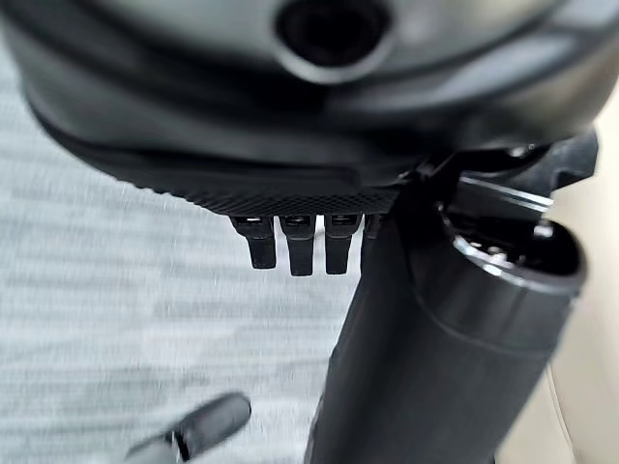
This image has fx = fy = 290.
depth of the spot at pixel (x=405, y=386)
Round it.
About 7 centimeters.
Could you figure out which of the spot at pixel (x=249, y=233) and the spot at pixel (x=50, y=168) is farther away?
The spot at pixel (x=50, y=168).
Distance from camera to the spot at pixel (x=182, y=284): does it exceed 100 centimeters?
No.
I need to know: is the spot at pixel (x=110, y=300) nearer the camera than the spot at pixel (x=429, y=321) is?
No.
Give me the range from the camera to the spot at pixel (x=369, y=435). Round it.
About 7 centimeters.
